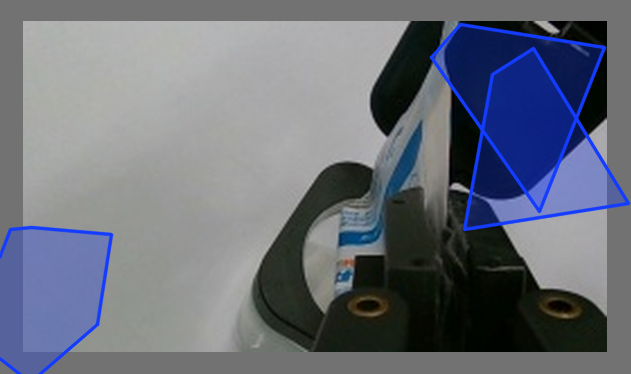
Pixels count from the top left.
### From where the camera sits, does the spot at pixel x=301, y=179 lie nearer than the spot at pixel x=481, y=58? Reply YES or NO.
NO

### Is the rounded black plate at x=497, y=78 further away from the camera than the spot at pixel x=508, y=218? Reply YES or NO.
NO

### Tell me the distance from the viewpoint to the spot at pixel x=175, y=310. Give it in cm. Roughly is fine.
About 23 centimetres from the camera.

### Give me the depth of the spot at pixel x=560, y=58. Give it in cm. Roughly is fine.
Close to 15 centimetres.

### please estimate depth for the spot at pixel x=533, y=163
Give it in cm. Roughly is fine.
17 centimetres or so.

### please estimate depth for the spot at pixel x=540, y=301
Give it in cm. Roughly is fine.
Approximately 7 centimetres.

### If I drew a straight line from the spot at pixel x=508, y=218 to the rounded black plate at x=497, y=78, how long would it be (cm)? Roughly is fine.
That's roughly 17 centimetres.

